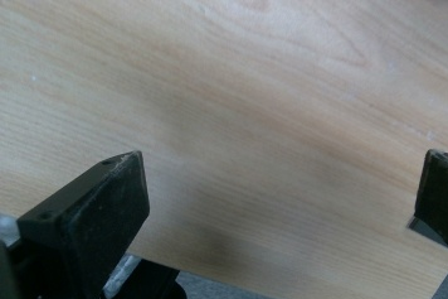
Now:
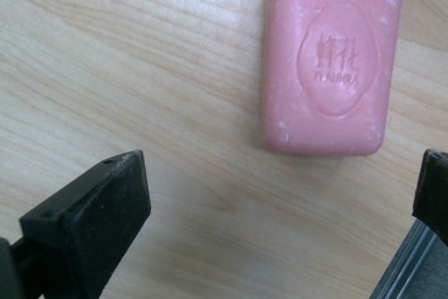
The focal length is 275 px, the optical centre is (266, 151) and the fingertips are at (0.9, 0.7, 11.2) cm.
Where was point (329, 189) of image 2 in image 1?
out of view
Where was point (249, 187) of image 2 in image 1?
[390, 35]
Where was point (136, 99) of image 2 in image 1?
out of view
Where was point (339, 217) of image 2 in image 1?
out of view
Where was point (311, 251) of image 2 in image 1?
out of view
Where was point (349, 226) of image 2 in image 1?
out of view
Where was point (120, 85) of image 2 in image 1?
out of view
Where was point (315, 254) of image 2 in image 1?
out of view
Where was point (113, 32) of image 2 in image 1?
out of view
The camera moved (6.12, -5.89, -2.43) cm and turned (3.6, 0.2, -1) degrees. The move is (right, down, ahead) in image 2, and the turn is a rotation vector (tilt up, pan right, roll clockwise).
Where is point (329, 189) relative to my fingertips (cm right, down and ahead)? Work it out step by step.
Match in image 1: out of view, so can't triangulate
Estimated depth ≈ 14.7 cm
Right of the camera = (x − centre x) × depth / focal length = (329 − 266) × 14.7 / 275 = 3.4 cm
Down from the camera = (y − centre y) × depth / focal length = (189 − 151) × 14.7 / 275 = 2.0 cm
Offset = (right, down, depth) − fingertips = (3.4, 2.0, 14.7) − (0.9, 0.7, 11.2) = (2.5, 1.3, 3.5) cm
Is that point where the fingertips would close? no
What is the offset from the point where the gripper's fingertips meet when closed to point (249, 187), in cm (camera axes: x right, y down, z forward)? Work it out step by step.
Match in image 1: (390, 35)
Lens distortion: small
Corrected for the turn = (390, 35) rotated by (-3.6, -0.2, 1) degrees = (388, 57)
Shift in x = 388 − 249 = 139 px
Pixels from centre = 388 − 266 = 122 px
Depth = (focal length × move right − pixels from centre × move ahead) / shift = (275 × 6.12 − 122 × (-2.43)) / 139 = (1683 − (-296.46)) / 139 = 1979.46 / 139 = 14.2 cm
Right of the camera = (x − centre x) × depth / focal length = (249 − 266) × 14.2 / 275 = -0.9 cm
Down from the camera = (y − centre y) × depth / focal length = (187 − 151) × 14.2 / 275 = 1.9 cm
Offset = (right, down, depth) − fingertips = (-0.9, 1.9, 14.2) − (0.9, 0.7, 11.2) = (-1.8, 1.2, 3.0) cm
Is that point where the fingertips would close? no
